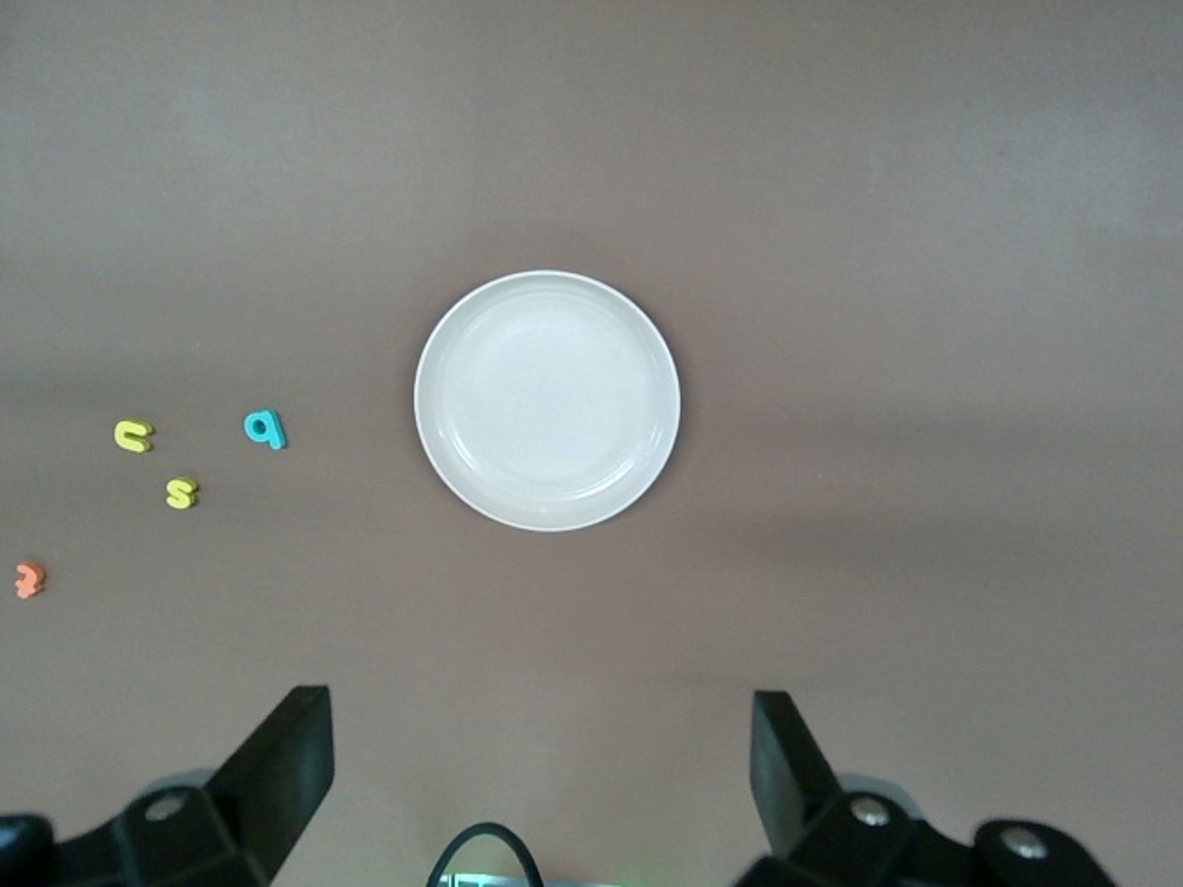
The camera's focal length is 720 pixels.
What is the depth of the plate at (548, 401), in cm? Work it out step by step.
Real size ≈ 20.0 cm
Edge pixels: (453, 307), (640, 494)
Size in pixels = √((640 − 453)² + (494 − 307)²) = 264 px
Depth = focal length × real size ÷ size in pixels = 720 × 20.0 ÷ 264 = 54.5 cm
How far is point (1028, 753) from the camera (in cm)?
62.8
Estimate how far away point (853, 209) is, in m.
0.515
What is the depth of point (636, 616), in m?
0.606
